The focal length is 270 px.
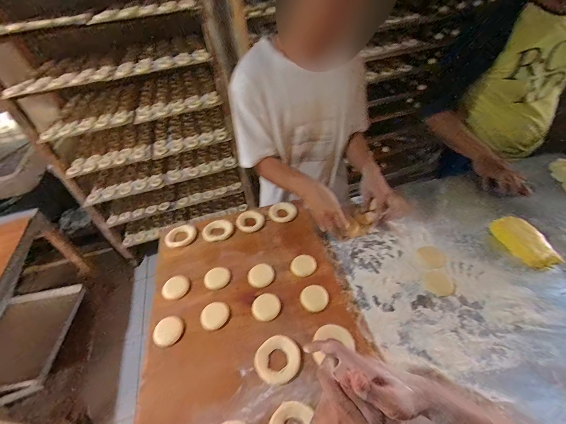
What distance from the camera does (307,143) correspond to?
2.775 feet

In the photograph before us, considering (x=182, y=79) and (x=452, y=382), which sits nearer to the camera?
(x=452, y=382)

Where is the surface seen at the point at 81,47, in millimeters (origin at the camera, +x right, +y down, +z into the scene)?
(-1007, -824, 1340)

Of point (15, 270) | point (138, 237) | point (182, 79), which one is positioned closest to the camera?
point (15, 270)

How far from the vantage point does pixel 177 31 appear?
4.355 ft

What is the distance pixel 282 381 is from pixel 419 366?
0.269 m

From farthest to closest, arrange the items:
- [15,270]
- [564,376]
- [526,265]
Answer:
1. [15,270]
2. [526,265]
3. [564,376]

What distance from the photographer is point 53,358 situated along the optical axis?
1352 mm

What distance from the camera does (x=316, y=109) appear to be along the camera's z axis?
816mm

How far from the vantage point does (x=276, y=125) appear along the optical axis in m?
0.784

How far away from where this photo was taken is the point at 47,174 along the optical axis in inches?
59.87

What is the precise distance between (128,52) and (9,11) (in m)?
0.452

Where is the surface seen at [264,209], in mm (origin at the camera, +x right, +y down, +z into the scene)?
(-54, -7, 806)

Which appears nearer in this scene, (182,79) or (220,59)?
(220,59)

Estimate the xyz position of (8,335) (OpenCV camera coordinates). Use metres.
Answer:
(-1.306, 0.586, 1.274)

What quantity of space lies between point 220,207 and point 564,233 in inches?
68.05

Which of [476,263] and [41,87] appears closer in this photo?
[476,263]

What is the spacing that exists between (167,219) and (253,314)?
1.549 metres

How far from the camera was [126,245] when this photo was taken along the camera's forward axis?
1.737 m

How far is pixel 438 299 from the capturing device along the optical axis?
0.612 meters

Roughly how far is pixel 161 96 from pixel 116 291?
1.308 meters

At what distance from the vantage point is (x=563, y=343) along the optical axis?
1.725 feet

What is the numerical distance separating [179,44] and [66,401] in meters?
1.829
